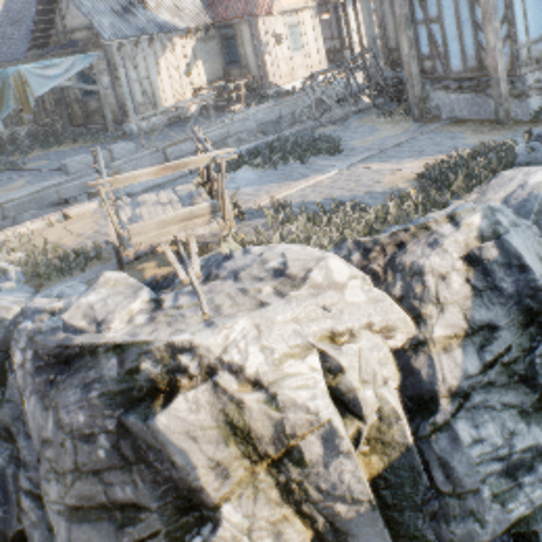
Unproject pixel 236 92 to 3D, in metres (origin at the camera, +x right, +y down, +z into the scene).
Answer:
(-1.40, -7.47, 27.05)

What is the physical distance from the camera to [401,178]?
12.0m

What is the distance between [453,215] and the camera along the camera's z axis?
841 cm

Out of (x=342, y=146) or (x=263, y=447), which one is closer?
(x=263, y=447)

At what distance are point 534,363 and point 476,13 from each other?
9.66 metres

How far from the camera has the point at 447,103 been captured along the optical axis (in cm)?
1588

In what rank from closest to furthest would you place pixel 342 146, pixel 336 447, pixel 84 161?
pixel 336 447 → pixel 342 146 → pixel 84 161

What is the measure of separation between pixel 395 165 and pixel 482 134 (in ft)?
8.10

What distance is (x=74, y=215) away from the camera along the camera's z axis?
14370 millimetres

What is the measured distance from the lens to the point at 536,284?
778 centimetres

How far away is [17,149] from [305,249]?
21.2 m

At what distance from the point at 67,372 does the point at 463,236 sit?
4925mm

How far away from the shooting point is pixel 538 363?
7.57 metres

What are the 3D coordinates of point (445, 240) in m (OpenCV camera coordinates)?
(2.15, -0.40, 8.12)

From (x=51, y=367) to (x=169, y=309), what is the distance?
1.66 meters

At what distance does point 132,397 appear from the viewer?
773cm

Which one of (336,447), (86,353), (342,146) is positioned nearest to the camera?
(336,447)

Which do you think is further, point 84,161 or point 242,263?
point 84,161

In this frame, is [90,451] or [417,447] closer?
[417,447]

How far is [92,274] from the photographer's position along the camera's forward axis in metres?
10.6

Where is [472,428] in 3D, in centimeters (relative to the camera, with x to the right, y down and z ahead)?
(214, 159, 731)

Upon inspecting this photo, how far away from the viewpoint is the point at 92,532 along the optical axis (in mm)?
8544

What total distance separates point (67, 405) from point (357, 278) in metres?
3.51
